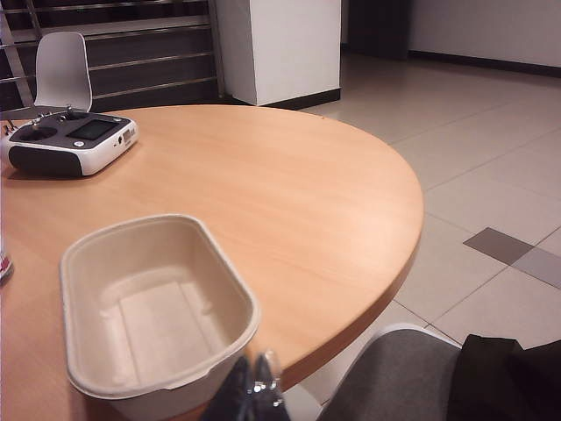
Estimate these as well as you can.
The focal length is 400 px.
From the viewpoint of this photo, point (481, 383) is 0.505 m away.
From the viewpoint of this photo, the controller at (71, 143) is 0.569 m away.
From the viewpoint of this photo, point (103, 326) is 0.312 m away.
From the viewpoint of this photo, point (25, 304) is 0.344 m away.
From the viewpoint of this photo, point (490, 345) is 0.557 m away.
